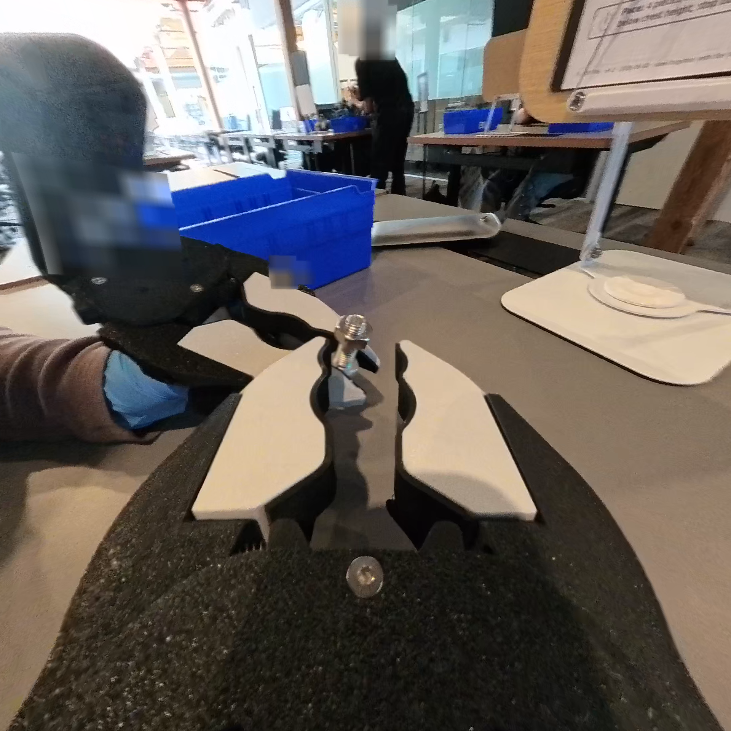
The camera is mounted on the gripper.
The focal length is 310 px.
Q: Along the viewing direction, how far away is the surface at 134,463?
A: 8.0 inches
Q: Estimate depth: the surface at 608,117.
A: 9.8 inches
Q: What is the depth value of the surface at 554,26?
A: 10.3 inches
